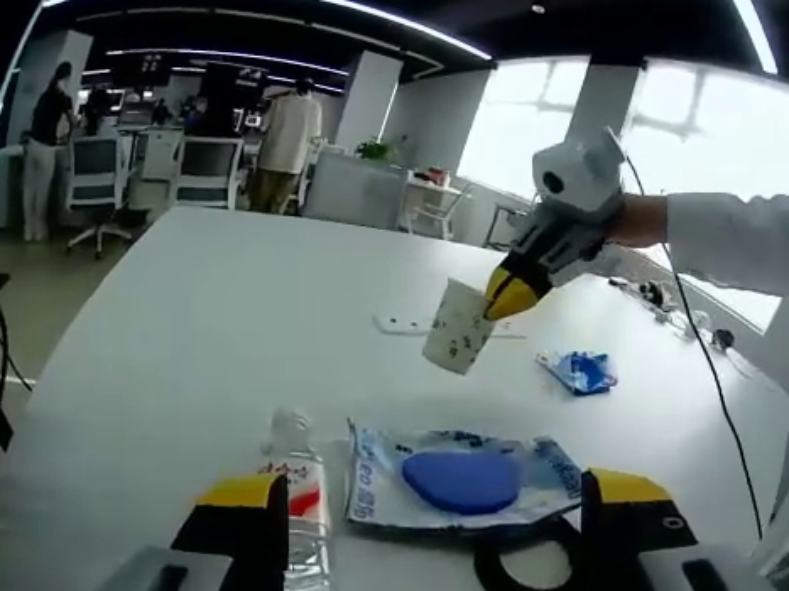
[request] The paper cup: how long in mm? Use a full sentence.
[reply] Based on the photo, the length of the paper cup is estimated at 81 millimetres.
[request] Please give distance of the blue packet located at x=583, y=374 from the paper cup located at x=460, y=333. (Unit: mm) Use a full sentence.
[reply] distance from the blue packet located at x=583, y=374 to the paper cup located at x=460, y=333 is roughly 330 millimetres
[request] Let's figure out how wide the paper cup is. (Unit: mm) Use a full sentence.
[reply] To fit around the paper cup, the fingers should spread 53 millimetres.
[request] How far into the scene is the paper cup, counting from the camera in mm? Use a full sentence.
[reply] The camera is separated from the paper cup by 334 millimetres.
